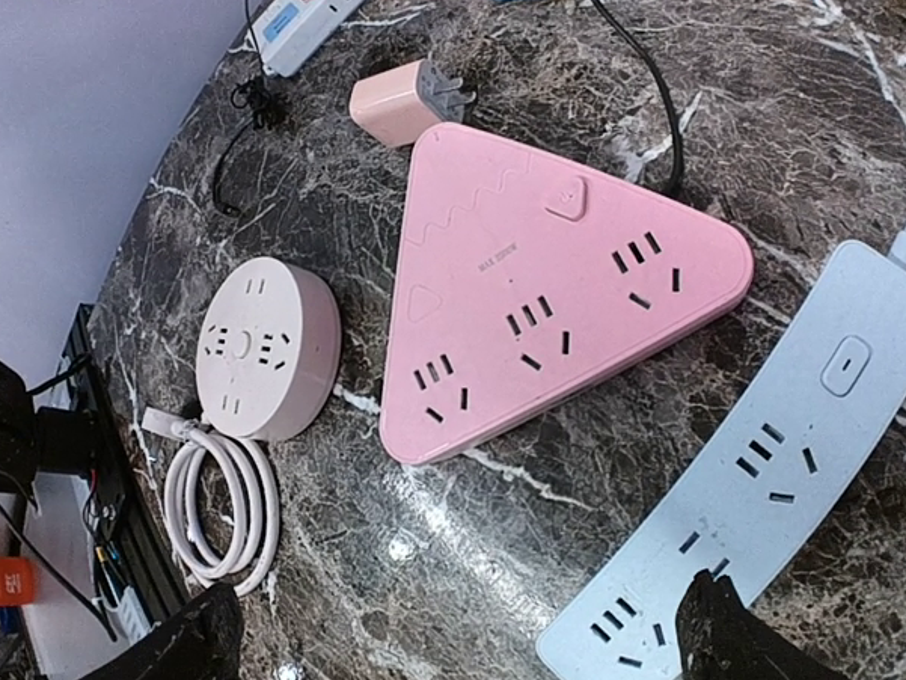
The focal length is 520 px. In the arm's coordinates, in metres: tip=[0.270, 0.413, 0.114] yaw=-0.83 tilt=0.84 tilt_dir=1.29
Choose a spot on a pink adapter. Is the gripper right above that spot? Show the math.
Pink adapter: at (550, 272)
Where the gripper would land: (596, 550)
Gap right in the image ≈ -0.001 m
Gap up in the image ≈ 0.096 m
Image right, in the arm's axes = (cos(yaw), sin(yaw)) = (cos(-0.83), sin(-0.83)) = (0.675, -0.738)
Image up, in the arm's axes = (-sin(yaw), cos(yaw)) = (0.738, 0.675)
Move = gap right * image right + gap up * image up = -0.001 * (0.675, -0.738) + 0.096 * (0.738, 0.675) = (0.070, 0.066) m
Target = tip + move = (0.270, 0.413) + (0.070, 0.066) = (0.340, 0.479) m
Distance to move = sqrt(0.070^2 + 0.066^2) = 0.096 m
Lined up (within 0.02 m)? 0.096 >= 0.02, so no
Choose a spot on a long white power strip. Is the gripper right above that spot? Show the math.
Long white power strip: at (798, 436)
Where the gripper would land: (596, 550)
Gap right in the image ≈ 0.073 m
Gap up in the image ≈ 0.035 m
Image right, in the arm's axes = (cos(yaw), sin(yaw)) = (cos(-0.83), sin(-0.83)) = (0.675, -0.738)
Image up, in the arm's axes = (-sin(yaw), cos(yaw)) = (0.738, 0.675)
Move = gap right * image right + gap up * image up = 0.073 * (0.675, -0.738) + 0.035 * (0.738, 0.675) = (0.075, -0.030) m
Target = tip + move = (0.270, 0.413) + (0.075, -0.030) = (0.345, 0.383) m
Distance to move = sqrt(0.075^2 + (-0.030)^2) = 0.081 m
Lined up (within 0.02 m)? 0.081 >= 0.02, so no
